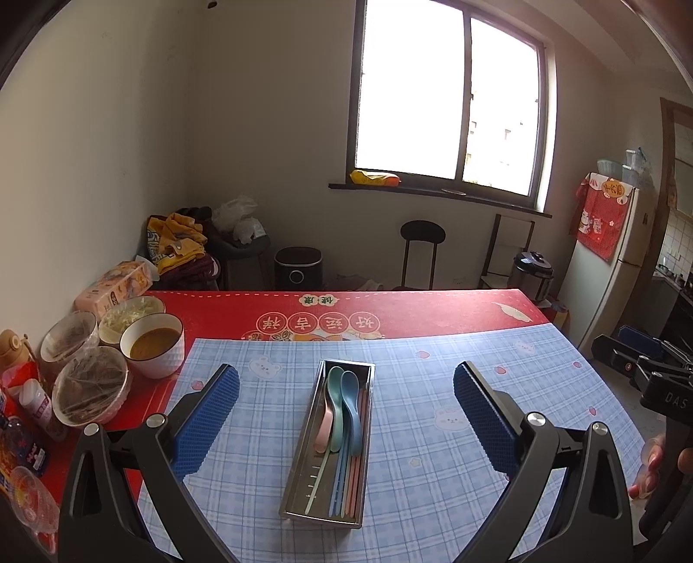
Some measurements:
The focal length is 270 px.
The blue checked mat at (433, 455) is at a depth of 33.3 centimetres.
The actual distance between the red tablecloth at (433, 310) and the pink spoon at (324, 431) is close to 45.8 centimetres.
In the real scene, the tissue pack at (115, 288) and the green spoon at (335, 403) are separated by 65.6 centimetres, point to point.
